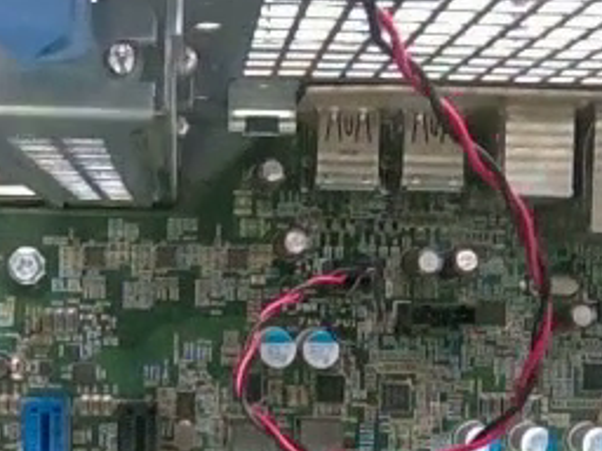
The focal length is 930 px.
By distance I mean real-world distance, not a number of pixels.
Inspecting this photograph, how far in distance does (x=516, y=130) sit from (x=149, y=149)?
0.091m

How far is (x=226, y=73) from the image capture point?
0.553 feet

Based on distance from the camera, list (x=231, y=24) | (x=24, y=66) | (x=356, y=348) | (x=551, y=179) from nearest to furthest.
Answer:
(x=24, y=66)
(x=231, y=24)
(x=551, y=179)
(x=356, y=348)

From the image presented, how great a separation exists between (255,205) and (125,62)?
0.369 feet

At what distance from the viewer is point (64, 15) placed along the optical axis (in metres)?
0.088

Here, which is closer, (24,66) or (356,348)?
(24,66)

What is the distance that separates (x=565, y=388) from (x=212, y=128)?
0.100 m

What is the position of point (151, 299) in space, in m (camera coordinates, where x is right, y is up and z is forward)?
(-0.034, -0.017, 0.206)

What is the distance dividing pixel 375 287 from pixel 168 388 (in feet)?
0.170

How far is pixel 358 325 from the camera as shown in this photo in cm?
21.1

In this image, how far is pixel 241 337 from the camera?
0.683 feet

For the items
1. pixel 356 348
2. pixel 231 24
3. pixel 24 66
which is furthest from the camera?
pixel 356 348

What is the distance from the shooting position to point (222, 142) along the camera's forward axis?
0.668 feet

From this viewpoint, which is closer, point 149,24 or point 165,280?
point 149,24

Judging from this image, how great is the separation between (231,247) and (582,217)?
0.242ft

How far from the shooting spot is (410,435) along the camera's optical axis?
8.31 inches

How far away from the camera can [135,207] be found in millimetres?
207

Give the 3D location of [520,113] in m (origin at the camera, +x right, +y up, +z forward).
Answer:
(0.042, 0.021, 0.190)

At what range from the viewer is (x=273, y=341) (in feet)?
0.656

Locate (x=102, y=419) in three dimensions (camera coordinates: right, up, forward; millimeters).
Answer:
(-45, -44, 203)

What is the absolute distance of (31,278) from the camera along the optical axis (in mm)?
201

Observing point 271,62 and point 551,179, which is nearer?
point 271,62
